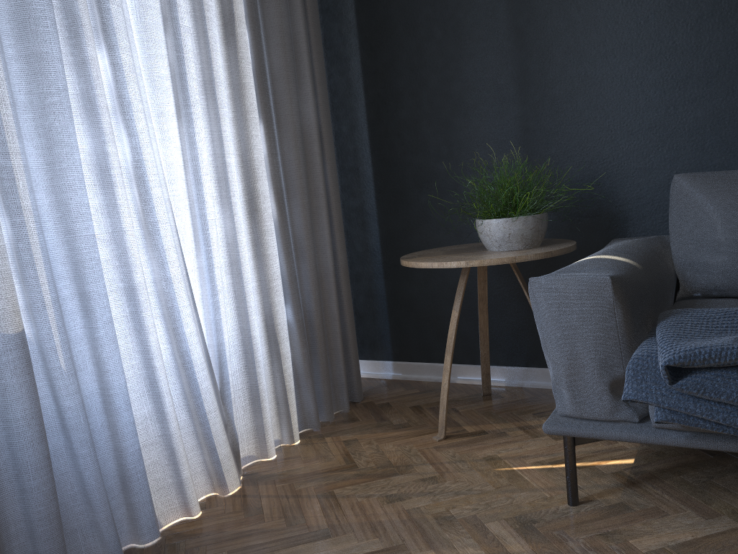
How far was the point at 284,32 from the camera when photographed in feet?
7.38

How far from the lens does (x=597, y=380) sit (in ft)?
5.06

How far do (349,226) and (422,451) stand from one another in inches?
46.9

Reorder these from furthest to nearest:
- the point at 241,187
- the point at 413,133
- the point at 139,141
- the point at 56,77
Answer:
the point at 413,133 → the point at 241,187 → the point at 139,141 → the point at 56,77

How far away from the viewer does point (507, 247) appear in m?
2.06

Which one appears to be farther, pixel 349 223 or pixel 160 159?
pixel 349 223

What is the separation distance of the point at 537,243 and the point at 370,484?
923 mm

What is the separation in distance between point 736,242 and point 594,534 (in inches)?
36.4

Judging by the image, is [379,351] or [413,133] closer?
[413,133]

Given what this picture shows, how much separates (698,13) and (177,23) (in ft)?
5.40

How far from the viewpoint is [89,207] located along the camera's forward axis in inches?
61.1

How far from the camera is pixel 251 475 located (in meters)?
2.03

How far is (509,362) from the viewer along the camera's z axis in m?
2.63

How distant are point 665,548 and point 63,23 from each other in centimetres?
184

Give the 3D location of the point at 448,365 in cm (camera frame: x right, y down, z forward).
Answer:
(27, 26, 214)

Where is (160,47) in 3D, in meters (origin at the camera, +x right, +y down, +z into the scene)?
(-0.59, -0.68, 1.82)

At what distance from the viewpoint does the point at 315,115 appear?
7.78ft

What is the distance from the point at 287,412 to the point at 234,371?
0.28 m

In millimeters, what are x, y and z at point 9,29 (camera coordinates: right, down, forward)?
(-818, -584, 1452)

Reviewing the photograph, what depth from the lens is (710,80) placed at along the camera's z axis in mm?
2101

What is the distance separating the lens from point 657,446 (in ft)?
6.27

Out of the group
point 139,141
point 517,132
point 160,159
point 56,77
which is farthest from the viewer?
point 517,132
